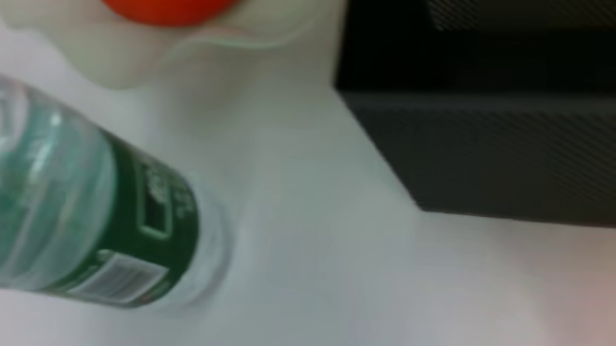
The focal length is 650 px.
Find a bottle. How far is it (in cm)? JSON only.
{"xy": [46, 206], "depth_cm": 17.6}
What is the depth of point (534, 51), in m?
0.231
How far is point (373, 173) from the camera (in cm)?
25.1
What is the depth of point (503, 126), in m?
0.148
